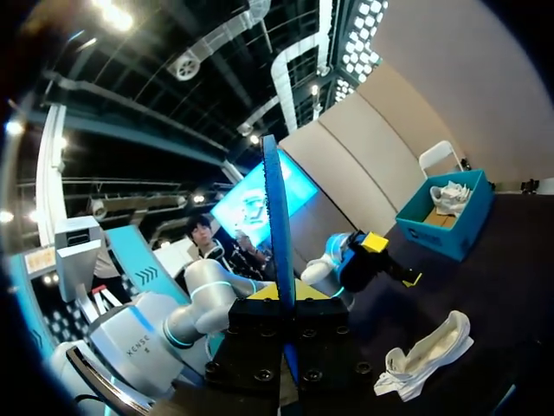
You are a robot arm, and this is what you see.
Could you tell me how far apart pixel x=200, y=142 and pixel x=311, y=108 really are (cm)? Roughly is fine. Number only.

363

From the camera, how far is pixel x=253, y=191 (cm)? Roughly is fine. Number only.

192

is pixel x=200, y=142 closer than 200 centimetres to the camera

No

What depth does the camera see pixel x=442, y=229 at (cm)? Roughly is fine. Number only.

39

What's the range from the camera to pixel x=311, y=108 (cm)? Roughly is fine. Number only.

525

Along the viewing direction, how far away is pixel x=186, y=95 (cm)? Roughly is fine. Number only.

301

